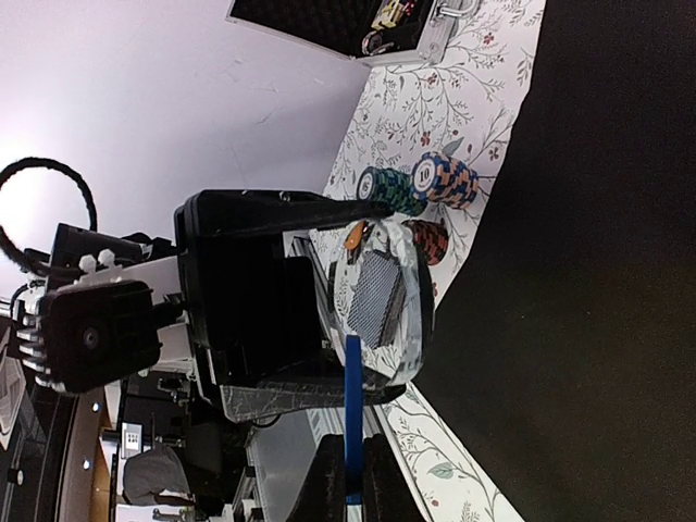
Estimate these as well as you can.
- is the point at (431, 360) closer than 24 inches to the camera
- Yes
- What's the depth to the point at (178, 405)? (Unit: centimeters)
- Its depth is about 336.3 centimeters.
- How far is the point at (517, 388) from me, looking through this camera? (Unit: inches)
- It's 8.6 inches away.
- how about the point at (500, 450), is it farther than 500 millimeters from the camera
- No
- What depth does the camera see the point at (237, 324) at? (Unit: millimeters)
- Looks like 165 millimeters.
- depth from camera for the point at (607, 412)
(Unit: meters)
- About 0.159 meters from the camera.
